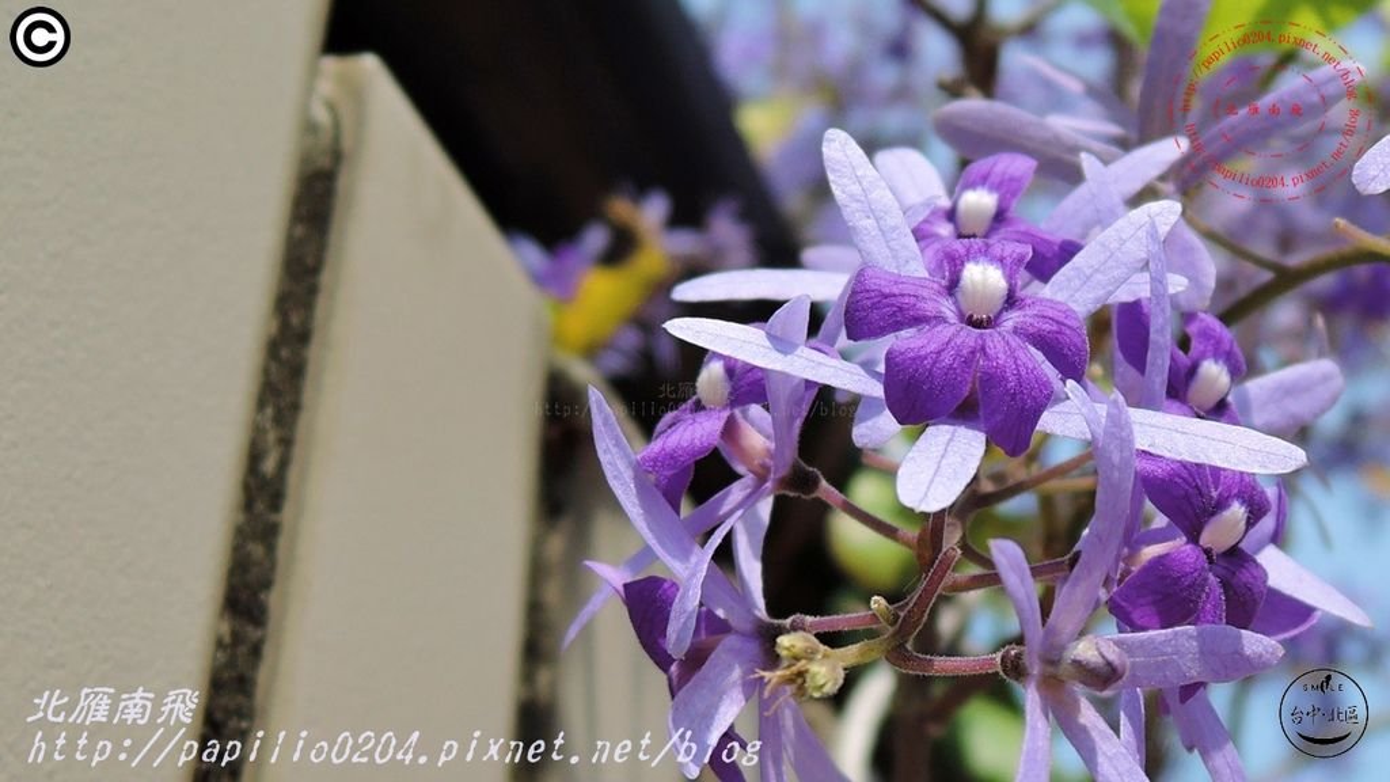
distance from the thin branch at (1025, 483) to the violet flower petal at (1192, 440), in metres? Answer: 0.023 m
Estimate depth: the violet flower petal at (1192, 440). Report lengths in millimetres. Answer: 153 mm
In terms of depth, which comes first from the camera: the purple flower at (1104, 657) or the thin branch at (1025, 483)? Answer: the purple flower
